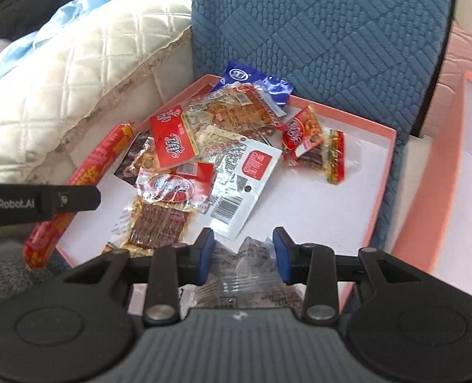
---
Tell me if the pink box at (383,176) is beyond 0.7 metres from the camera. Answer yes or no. no
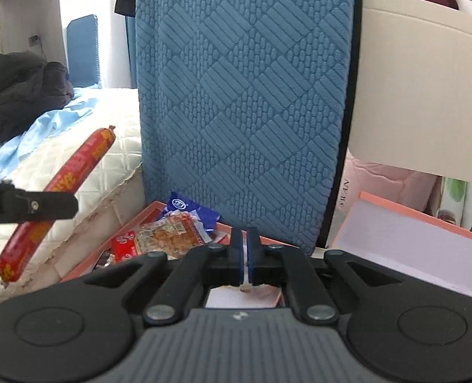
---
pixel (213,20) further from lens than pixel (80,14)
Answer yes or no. no
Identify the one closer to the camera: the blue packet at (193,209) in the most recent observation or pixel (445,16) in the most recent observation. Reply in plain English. Closer: pixel (445,16) in the most recent observation
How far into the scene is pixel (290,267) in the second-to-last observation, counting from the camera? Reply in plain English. Close to 0.093 metres.
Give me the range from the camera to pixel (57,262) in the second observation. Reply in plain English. 0.355 metres.
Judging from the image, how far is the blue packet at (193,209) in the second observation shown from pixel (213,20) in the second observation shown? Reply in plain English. Estimated: 0.336 metres.
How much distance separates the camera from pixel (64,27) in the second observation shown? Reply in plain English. That's 1.478 metres.
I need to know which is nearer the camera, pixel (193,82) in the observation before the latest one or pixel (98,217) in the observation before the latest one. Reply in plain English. pixel (98,217) in the observation before the latest one
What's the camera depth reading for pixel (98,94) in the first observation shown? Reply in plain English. Its depth is about 0.274 metres.
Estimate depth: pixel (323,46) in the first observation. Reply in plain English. Close to 0.302 metres.
